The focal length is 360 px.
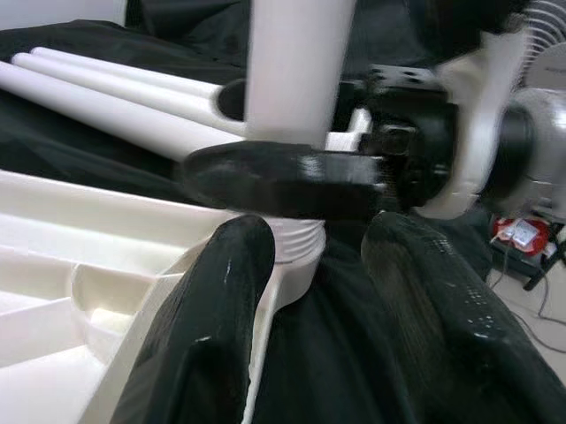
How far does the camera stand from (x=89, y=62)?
37.6cm

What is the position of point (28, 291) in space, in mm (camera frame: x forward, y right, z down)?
(183, -134, 41)

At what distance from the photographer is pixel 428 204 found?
154 mm

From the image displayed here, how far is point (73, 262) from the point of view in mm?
187

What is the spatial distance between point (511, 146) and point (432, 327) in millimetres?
123

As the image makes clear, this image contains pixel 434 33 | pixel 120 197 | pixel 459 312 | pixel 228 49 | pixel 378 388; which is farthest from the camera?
pixel 228 49

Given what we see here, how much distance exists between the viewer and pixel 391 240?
82mm

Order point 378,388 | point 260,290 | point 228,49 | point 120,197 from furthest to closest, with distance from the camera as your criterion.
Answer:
point 228,49 > point 120,197 > point 378,388 > point 260,290

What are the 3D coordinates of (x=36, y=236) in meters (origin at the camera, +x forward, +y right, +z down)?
(0.210, -0.149, 0.014)

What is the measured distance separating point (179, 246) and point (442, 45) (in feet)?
0.554

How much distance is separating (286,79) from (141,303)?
4.84 inches

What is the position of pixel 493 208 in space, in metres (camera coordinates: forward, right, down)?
(0.172, 0.097, -0.002)

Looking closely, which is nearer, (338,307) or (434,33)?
(434,33)

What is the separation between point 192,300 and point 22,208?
21.2 cm

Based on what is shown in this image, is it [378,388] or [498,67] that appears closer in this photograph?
[498,67]

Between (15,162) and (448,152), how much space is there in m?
0.294

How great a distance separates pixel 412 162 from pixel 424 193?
0.015 m

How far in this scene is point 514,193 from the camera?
161 mm

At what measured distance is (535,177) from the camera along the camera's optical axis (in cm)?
15.4

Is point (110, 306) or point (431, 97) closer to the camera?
point (431, 97)

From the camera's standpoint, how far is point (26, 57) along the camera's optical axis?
370 mm

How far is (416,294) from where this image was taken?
0.221 feet

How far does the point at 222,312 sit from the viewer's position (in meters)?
0.062
